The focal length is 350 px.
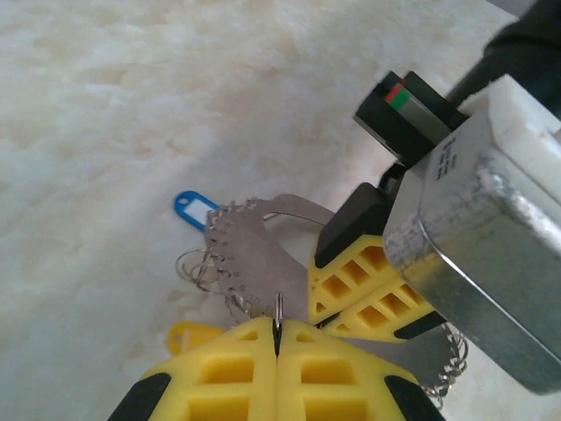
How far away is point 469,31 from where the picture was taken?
452mm

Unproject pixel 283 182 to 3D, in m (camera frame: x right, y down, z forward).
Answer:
(0.007, -0.024, 0.271)

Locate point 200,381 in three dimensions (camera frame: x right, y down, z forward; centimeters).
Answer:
(-1.4, 3.2, 6.6)

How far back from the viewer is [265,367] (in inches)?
2.65

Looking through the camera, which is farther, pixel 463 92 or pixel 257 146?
pixel 257 146

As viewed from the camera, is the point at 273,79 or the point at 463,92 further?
the point at 273,79

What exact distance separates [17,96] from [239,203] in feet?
0.632

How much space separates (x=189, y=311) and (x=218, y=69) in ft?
0.735

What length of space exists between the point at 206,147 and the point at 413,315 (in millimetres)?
200

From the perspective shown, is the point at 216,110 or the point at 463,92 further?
the point at 216,110

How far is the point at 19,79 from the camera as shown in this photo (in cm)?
27.2

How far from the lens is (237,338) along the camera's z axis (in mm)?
80

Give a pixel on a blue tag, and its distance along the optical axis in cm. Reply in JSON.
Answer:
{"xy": [193, 210], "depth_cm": 24.0}

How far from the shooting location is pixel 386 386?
0.200 ft

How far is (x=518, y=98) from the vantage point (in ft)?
0.219

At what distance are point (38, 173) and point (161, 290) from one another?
122 millimetres

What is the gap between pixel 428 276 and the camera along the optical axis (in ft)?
0.197

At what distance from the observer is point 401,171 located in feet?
0.450
